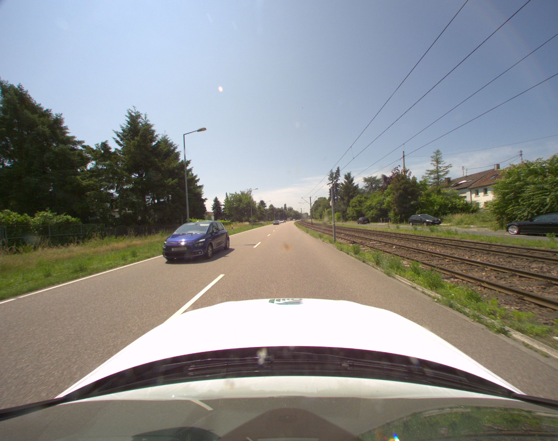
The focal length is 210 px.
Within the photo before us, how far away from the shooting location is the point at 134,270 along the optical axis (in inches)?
274

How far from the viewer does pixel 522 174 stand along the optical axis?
50.1 ft

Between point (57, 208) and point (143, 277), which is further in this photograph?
point (57, 208)

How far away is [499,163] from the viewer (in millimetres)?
43936

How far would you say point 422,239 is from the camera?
1184 centimetres

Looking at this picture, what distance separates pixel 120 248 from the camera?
1300 centimetres

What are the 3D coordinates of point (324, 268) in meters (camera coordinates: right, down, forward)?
(1.30, 1.51, 6.53)

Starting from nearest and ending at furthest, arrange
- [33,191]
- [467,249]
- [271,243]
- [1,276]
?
[1,276]
[467,249]
[271,243]
[33,191]

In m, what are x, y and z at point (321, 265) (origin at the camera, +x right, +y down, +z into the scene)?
(1.27, 1.50, 6.93)

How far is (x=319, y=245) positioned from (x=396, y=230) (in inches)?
421

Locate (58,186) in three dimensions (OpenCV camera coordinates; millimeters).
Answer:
(-25310, -3639, 23575)

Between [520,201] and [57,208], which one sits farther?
[57,208]

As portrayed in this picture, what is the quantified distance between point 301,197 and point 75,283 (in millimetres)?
50649

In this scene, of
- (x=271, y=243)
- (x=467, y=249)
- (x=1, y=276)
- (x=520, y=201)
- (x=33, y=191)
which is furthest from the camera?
(x=33, y=191)

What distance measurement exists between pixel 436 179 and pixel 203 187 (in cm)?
4479

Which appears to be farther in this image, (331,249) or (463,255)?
(331,249)

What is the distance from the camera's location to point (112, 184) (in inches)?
899

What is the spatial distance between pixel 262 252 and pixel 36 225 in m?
16.9

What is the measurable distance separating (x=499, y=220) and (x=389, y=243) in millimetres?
12771

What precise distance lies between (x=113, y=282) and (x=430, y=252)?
10826 mm

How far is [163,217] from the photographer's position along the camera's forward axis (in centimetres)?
2608

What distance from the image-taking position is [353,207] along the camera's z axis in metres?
53.7

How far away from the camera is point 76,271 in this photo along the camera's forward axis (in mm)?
6910
